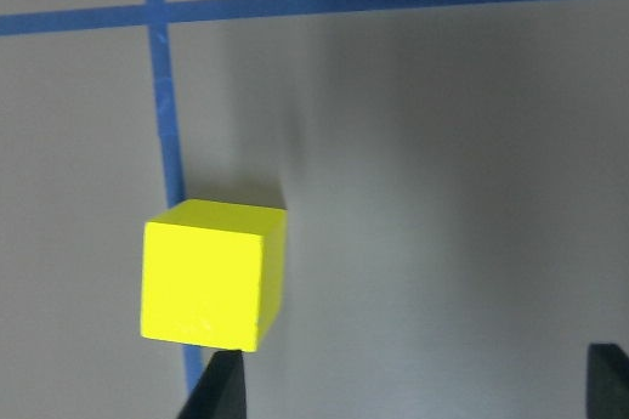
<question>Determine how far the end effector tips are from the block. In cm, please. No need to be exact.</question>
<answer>10</answer>
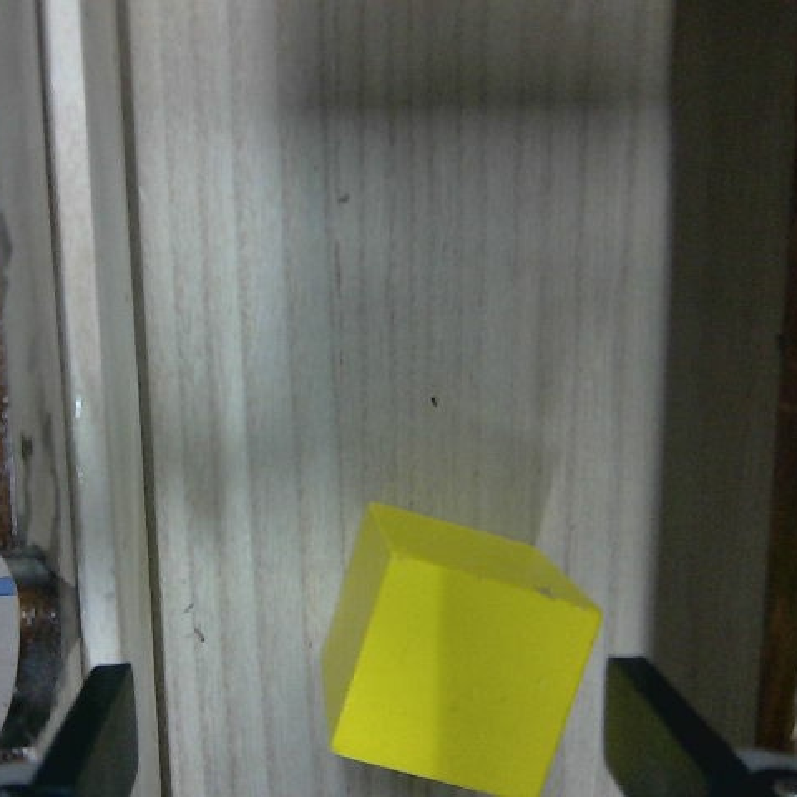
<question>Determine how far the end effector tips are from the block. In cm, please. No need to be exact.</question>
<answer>3</answer>
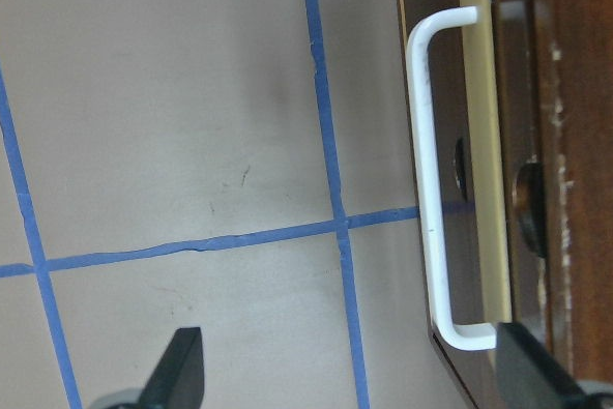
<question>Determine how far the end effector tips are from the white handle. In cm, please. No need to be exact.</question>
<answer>11</answer>
